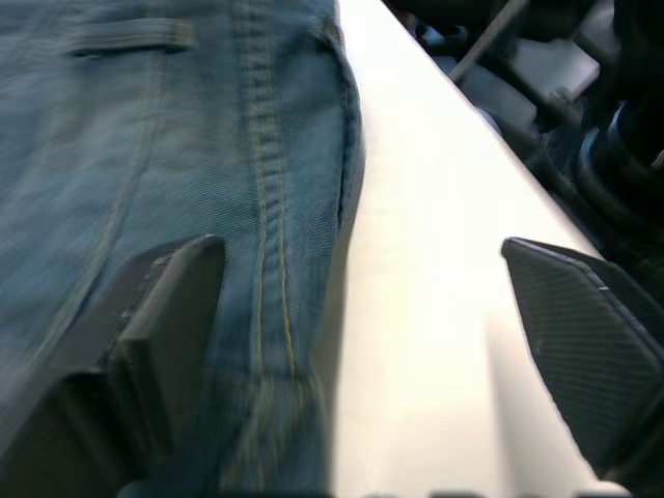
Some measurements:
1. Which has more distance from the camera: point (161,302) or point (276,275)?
point (276,275)
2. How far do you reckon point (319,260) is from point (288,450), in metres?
0.06m
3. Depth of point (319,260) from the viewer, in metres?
0.14m
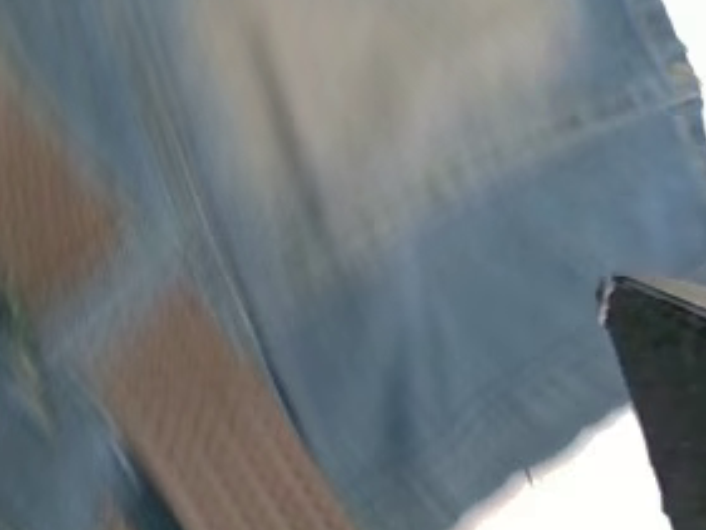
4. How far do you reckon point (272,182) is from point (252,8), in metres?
0.04m
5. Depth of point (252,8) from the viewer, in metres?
0.21m
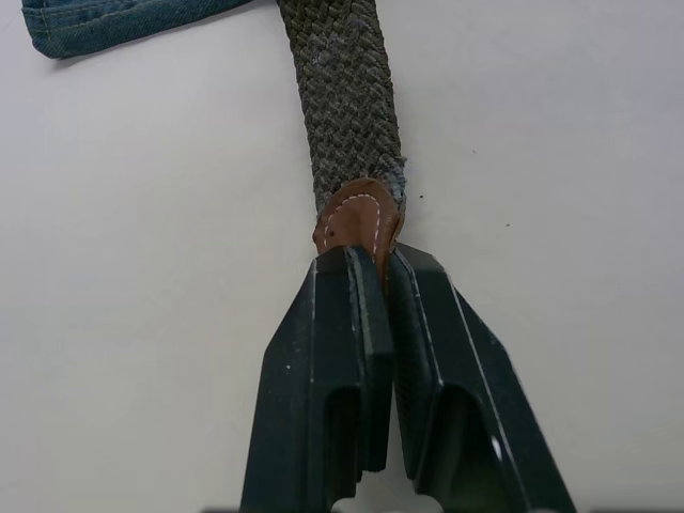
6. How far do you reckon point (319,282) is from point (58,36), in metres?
0.21m
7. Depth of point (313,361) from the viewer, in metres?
0.06m
